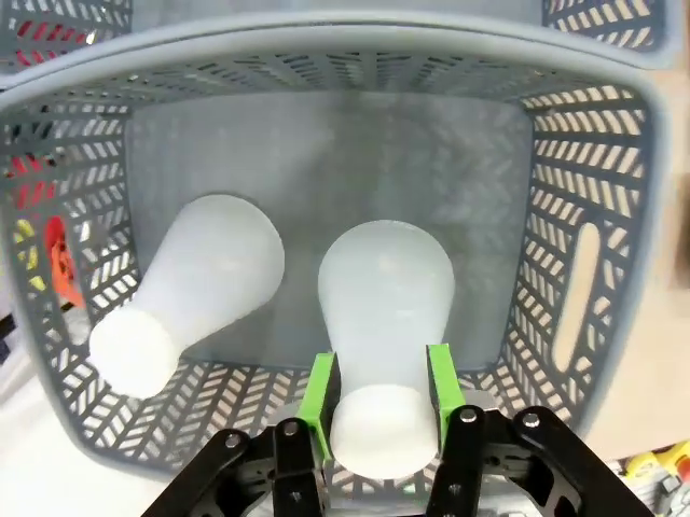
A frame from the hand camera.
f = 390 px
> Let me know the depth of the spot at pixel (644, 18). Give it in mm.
105 millimetres from the camera.
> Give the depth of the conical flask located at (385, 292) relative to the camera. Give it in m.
It's roughly 0.182 metres from the lens.
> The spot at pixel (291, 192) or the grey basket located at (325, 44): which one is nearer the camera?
The grey basket located at (325, 44).
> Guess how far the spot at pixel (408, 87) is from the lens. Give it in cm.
About 20.8 centimetres.
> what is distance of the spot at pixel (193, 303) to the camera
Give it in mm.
I'd estimate 168 millimetres.
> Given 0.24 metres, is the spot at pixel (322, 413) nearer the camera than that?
Yes
